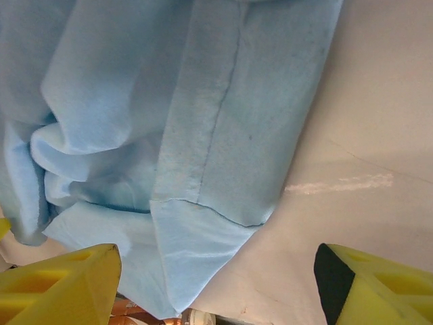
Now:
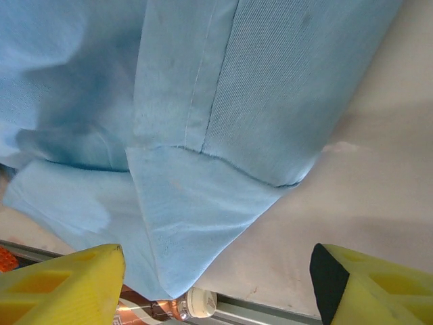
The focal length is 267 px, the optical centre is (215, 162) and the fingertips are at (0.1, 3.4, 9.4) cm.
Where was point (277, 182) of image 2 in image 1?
[246, 223]
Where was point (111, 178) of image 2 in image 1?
[136, 217]
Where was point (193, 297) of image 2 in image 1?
[195, 318]
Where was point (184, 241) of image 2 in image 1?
[186, 264]
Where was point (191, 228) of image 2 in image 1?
[192, 255]
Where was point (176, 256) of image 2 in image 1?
[180, 276]
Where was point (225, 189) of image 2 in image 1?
[213, 227]
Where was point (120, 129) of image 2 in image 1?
[143, 180]
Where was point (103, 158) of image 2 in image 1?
[129, 200]
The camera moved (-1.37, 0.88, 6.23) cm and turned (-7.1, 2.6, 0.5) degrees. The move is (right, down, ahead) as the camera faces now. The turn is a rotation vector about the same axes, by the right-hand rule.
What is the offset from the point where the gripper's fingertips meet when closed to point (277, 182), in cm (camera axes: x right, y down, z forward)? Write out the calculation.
In image 1: (246, 223)
Lens distortion: small
Without the rotation = (246, 223) rotated by (7.1, -2.6, -0.5) degrees = (234, 189)
Shift in x = 234 − 277 = -43 px
Pixels from centre = 234 − 215 = 19 px
Depth = (focal length × move right − pixels from centre × move ahead) / shift = (267 × (-1.37) − 19 × 6.23) / (-43) = (-365.79 − 118.37) / (-43) = -484.16 / (-43) = 11.3 cm
Right of the camera = (x − centre x) × depth / focal length = (277 − 215) × 11.3 / 267 = 2.6 cm
Down from the camera = (y − centre y) × depth / focal length = (182 − 162) × 11.3 / 267 = 0.8 cm
Offset = (right, down, depth) − fingertips = (2.6, 0.8, 11.3) − (0.1, 3.4, 9.4) = (2.5, -2.6, 1.9) cm
Between the fingers? no
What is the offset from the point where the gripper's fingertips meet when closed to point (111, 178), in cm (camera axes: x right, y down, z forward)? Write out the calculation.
In image 1: (136, 217)
Lens distortion: small, but the parallax is too slight for a reliable depth
Depth by eye ≈ 15.9 cm
Right of the camera = (x − centre x) × depth / focal length = (111 − 215) × 15.9 / 267 = -6.2 cm
Down from the camera = (y − centre y) × depth / focal length = (178 − 162) × 15.9 / 267 = 1.0 cm
Offset = (right, down, depth) − fingertips = (-6.2, 1.0, 15.9) − (0.1, 3.4, 9.4) = (-6.3, -2.4, 6.5) cm
Between the fingers? no
